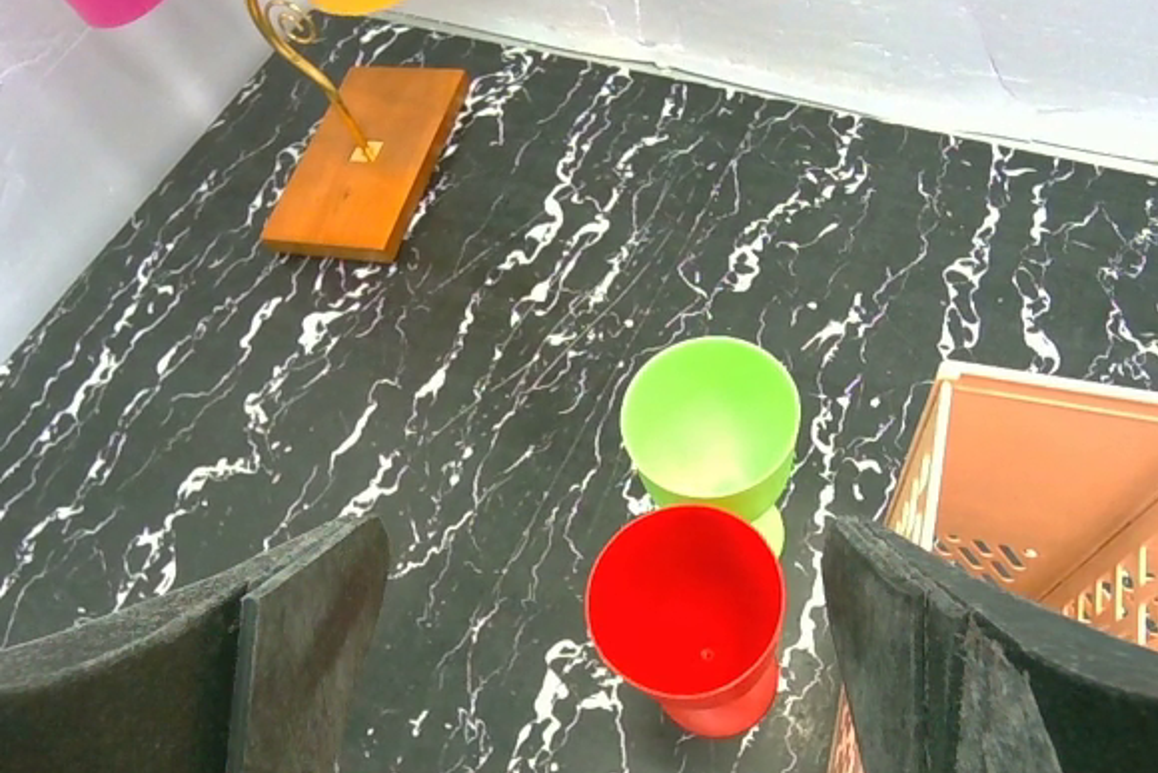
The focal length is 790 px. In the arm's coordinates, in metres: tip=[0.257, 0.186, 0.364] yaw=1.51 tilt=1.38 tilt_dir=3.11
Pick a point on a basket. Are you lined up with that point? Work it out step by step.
Basket: pixel (1111, 504)
Spot straight below the gripper: (697, 707)
Gap right in the image ~ 0.156 m
Gap up in the image ~ 0.055 m
Image right, in the arm's axes = (cos(yaw), sin(yaw)) = (cos(1.51), sin(1.51)) = (0.061, 0.998)
Image up, in the arm's axes = (-sin(yaw), cos(yaw)) = (-0.998, 0.061)
Move = gap right * image right + gap up * image up = 0.156 * (0.061, 0.998) + 0.055 * (-0.998, 0.061) = (-0.045, 0.159) m
Goal = tip + move = (0.257, 0.186) + (-0.045, 0.159) = (0.212, 0.345) m
Length of the move = sqrt((-0.045)**2 + 0.159**2) = 0.165 m
Lined up (within 0.02 m)? 0.165 >= 0.02, so no
